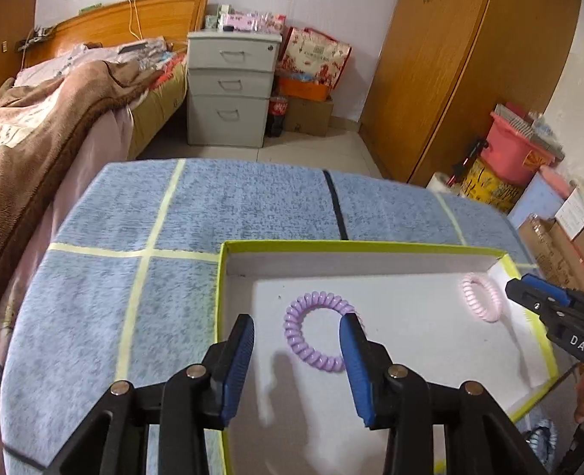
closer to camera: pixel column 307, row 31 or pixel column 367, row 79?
Pixel column 307, row 31.
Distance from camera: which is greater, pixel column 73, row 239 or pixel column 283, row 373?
Pixel column 73, row 239.
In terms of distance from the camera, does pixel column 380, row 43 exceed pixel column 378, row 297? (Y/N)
Y.
